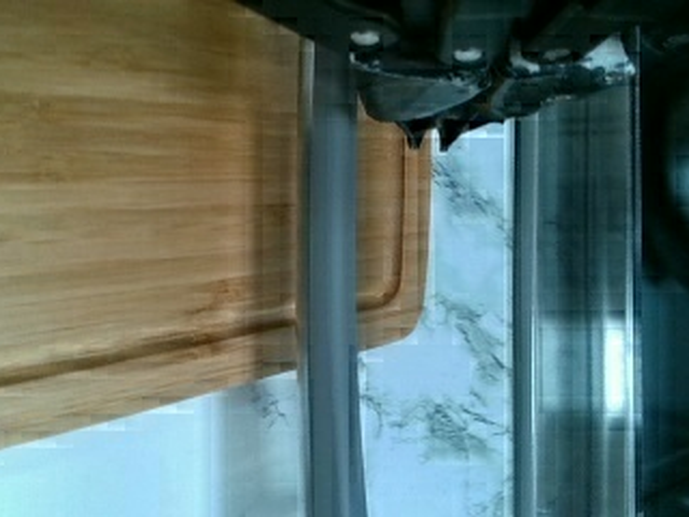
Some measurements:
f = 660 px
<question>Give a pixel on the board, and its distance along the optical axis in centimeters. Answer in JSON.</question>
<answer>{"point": [65, 194], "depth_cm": 16.5}</answer>
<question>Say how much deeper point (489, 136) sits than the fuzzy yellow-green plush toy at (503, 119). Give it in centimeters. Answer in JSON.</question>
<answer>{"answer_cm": null}</answer>
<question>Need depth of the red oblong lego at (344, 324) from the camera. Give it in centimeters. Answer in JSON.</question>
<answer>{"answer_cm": null}</answer>
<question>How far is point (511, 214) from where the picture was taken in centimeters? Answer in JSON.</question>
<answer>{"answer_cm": 33.7}</answer>
